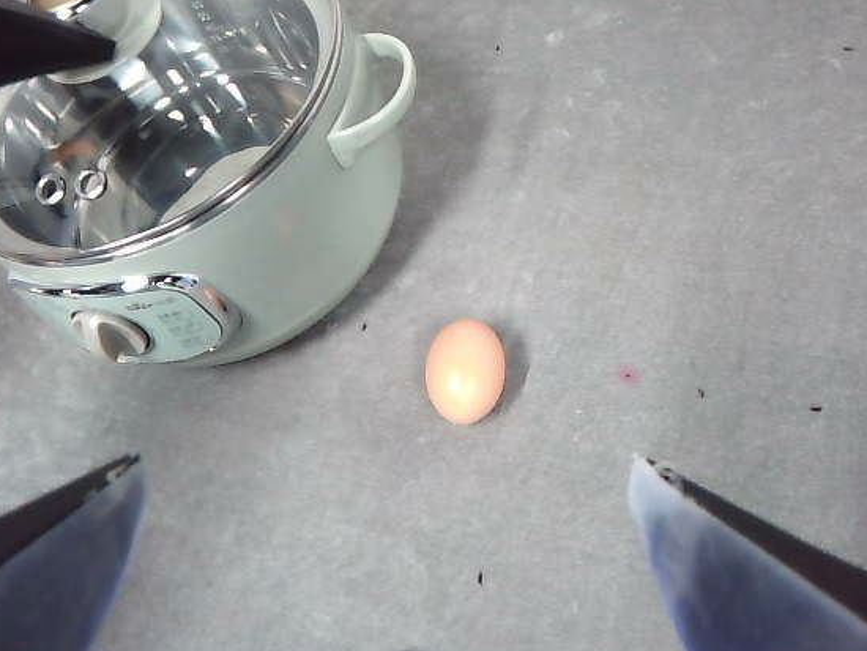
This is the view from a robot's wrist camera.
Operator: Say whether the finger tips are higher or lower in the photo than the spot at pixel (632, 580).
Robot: Higher
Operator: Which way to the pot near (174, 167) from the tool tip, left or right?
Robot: Left
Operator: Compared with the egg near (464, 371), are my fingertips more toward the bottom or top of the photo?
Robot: Bottom
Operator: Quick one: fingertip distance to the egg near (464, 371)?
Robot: Approximately 23.7 cm
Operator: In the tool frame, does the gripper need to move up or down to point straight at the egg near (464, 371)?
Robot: Down
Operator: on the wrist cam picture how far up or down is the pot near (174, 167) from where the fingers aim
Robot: Up: 0.5 cm
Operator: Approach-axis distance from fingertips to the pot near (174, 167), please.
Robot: Approximately 37.5 cm
